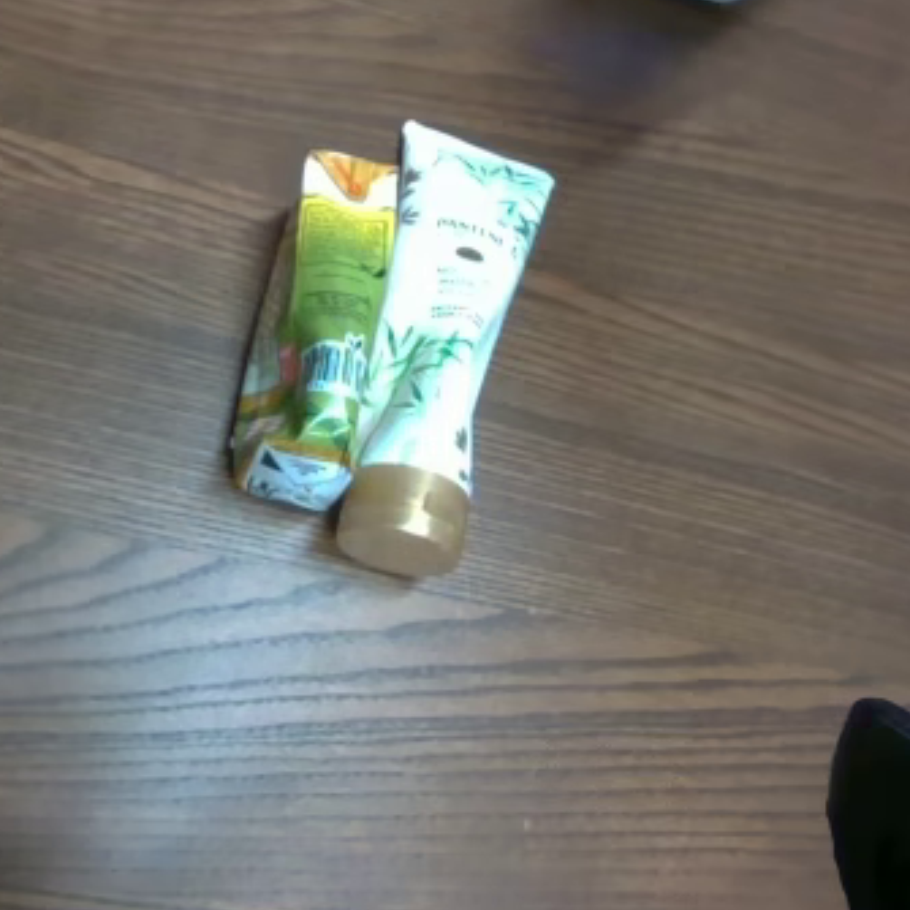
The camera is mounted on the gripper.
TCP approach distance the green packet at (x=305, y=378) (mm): 217
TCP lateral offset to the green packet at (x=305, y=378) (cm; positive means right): -1.7
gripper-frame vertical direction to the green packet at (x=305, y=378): down
